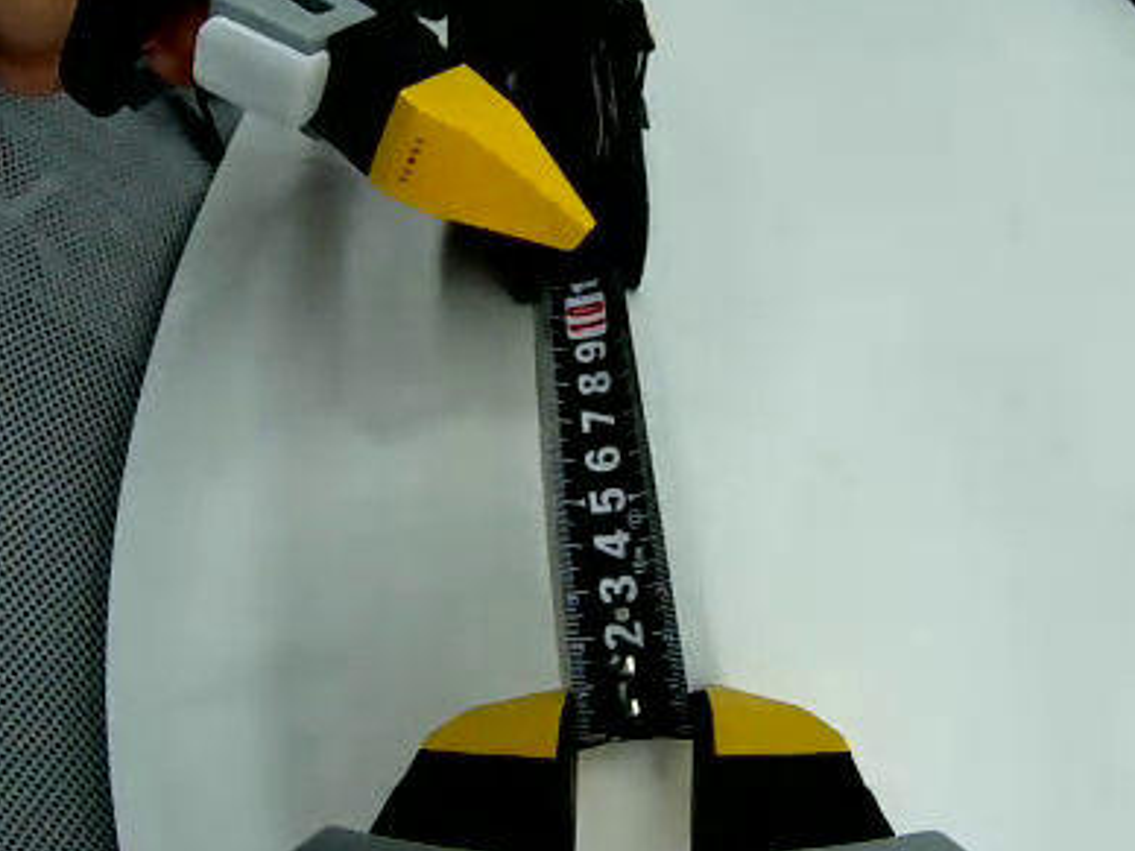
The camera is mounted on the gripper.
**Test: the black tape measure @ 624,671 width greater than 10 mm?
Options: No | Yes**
Yes

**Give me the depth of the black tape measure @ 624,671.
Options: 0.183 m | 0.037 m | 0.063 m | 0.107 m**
0.107 m

